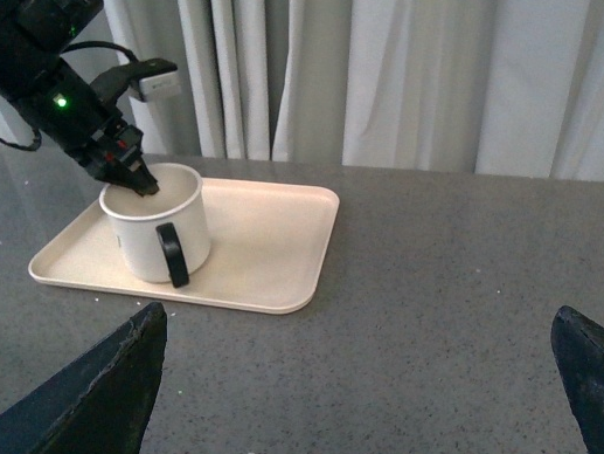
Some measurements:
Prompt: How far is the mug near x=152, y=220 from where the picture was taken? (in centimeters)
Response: 41.9 centimeters from the camera.

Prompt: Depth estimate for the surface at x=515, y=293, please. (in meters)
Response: About 0.445 meters from the camera.

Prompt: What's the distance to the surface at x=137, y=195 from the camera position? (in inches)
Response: I'd say 18.6 inches.

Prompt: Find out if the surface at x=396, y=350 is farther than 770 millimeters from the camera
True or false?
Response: false

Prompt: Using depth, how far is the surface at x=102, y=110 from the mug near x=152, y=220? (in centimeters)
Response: Around 10.2 centimeters.

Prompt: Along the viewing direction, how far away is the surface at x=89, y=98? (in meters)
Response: About 0.382 meters from the camera.

